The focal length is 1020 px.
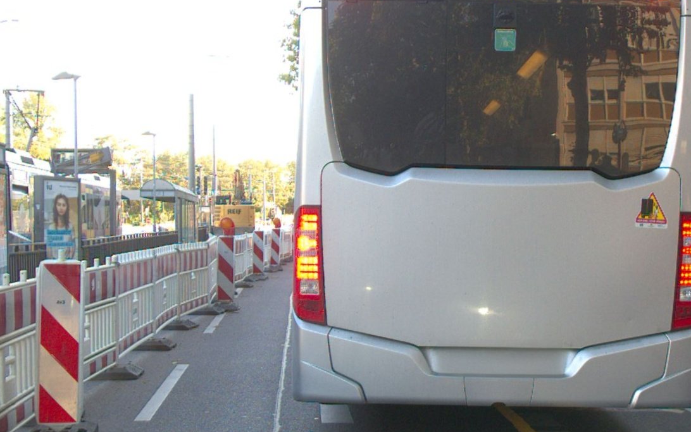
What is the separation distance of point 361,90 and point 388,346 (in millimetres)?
1465

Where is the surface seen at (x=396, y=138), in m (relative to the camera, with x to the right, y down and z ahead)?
(0.30, -0.43, 6.02)

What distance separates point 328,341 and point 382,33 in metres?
1.77

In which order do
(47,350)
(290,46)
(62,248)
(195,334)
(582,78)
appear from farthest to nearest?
(290,46)
(62,248)
(195,334)
(47,350)
(582,78)

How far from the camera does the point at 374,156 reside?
6101 mm

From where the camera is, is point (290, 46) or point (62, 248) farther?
point (290, 46)

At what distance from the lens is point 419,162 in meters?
6.01

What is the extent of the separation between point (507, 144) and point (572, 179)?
439 millimetres

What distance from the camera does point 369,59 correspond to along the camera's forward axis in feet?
20.0

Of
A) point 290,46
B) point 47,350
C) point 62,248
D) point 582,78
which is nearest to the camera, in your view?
point 582,78

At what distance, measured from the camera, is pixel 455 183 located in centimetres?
603

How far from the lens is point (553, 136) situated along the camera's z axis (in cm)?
602

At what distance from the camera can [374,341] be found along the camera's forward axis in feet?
20.0

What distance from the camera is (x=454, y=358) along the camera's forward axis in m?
6.09

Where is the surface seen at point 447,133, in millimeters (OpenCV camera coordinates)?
(609, -467, 6052)

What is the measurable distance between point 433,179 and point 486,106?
1.74ft

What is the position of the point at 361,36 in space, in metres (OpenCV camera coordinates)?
(0.09, -1.02, 6.08)

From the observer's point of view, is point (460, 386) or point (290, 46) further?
point (290, 46)

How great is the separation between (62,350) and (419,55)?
298 centimetres

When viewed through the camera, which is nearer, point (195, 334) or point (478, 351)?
point (478, 351)

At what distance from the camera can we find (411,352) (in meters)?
6.06

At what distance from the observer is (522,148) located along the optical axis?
6.04 m

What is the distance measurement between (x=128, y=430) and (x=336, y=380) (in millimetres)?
2033
